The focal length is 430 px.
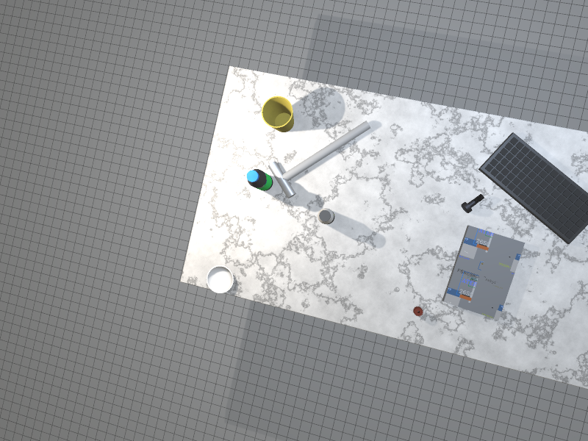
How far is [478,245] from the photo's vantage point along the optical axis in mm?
1163

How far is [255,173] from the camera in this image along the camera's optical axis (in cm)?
111.2

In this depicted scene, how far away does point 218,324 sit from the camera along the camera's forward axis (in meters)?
2.039

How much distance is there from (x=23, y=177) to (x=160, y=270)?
86.6 cm

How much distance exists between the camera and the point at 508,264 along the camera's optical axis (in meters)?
1.151

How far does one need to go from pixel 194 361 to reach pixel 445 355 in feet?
3.758

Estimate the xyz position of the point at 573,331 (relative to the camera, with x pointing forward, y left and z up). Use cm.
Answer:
(114.2, -73.5, -29.1)

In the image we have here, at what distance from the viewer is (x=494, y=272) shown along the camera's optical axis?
1.156 metres

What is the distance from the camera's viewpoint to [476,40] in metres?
1.902

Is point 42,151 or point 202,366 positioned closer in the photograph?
point 202,366

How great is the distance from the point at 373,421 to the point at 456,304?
1018 millimetres

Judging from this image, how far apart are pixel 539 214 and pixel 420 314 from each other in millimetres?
409

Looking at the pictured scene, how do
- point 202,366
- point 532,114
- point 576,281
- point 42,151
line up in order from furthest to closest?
point 42,151 → point 202,366 → point 532,114 → point 576,281

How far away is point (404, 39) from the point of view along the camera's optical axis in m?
1.945

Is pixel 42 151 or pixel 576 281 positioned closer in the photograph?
pixel 576 281

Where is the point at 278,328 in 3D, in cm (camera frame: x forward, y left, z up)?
(199.9, 7.3, -49.5)

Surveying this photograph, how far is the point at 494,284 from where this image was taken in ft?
3.790
